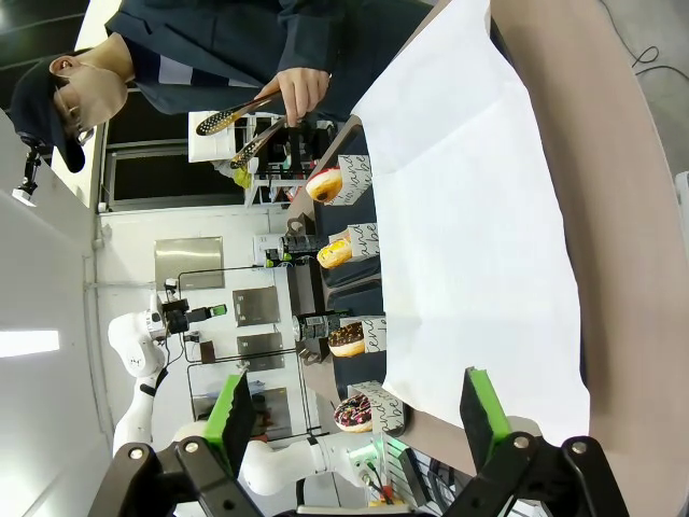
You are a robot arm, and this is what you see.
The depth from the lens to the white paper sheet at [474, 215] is 0.39 metres.
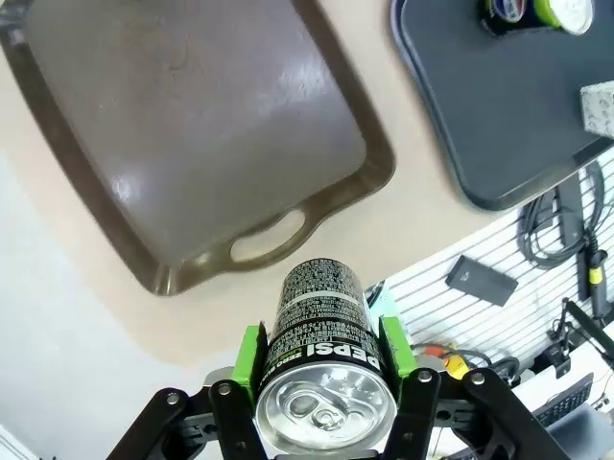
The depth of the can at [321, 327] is 0.12 metres.
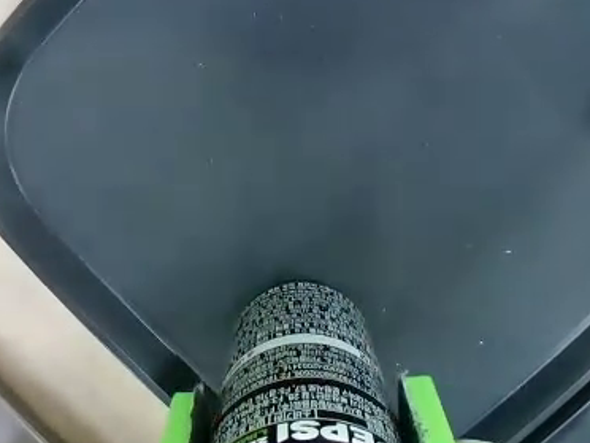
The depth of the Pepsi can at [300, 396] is 0.12 metres.
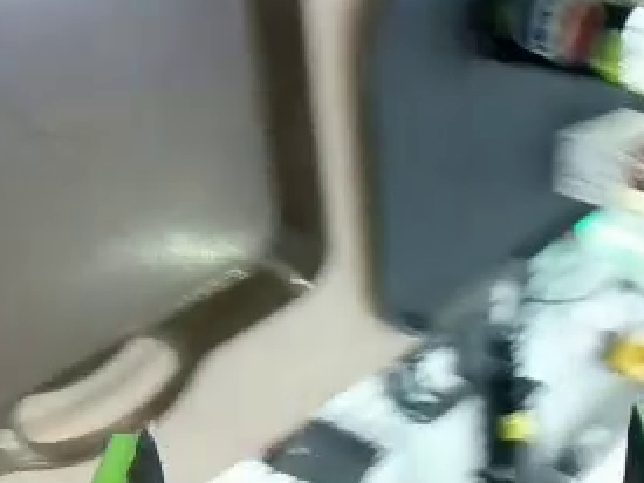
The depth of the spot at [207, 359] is 0.42 metres.
